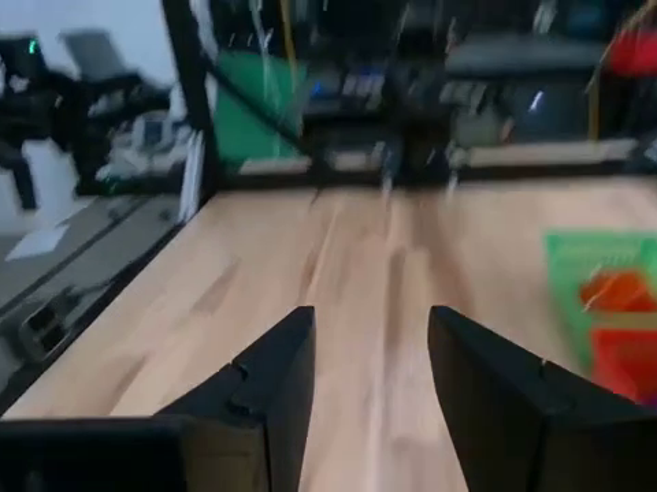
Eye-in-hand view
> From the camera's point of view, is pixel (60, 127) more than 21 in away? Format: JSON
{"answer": true}
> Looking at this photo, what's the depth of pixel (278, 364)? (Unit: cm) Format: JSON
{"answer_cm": 7.4}
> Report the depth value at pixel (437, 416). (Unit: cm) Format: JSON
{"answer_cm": 34.2}
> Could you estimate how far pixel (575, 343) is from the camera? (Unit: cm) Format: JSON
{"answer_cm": 38.3}
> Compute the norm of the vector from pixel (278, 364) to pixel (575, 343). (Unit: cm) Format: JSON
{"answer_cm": 38.7}
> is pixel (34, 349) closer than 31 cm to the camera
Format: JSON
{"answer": false}
